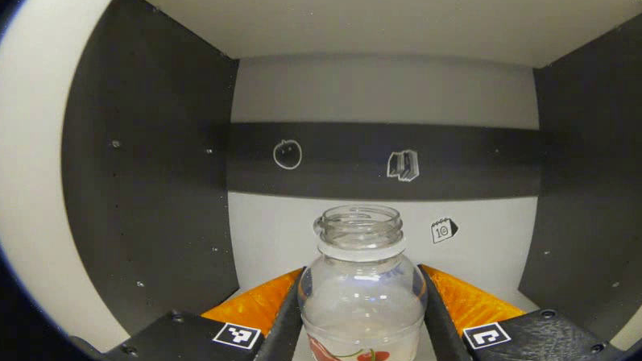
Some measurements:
Prompt: Say the depth of pixel (463, 278). Report lengths in centimeters.
Response: 33.1 cm

Prompt: Is it pixel (332, 282) or pixel (464, 43) that's farther from the camera?
Response: pixel (464, 43)

Prompt: Tell me the distance from the camera to pixel (543, 263). Report lengths in centimeters.
Response: 25.5 cm

